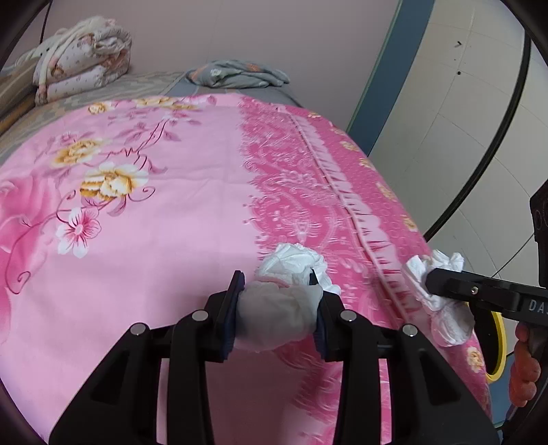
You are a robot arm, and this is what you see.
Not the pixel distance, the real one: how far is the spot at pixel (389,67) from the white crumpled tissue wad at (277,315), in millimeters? roughly 1698 millimeters
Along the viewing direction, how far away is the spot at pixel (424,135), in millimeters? roughly 869 millimeters
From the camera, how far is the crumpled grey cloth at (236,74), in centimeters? roughly 80.6 centimeters
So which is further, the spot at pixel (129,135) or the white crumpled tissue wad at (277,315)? the spot at pixel (129,135)
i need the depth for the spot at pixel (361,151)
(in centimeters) roughly 48.8 centimeters
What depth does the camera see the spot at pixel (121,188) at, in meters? roughly 0.196 meters
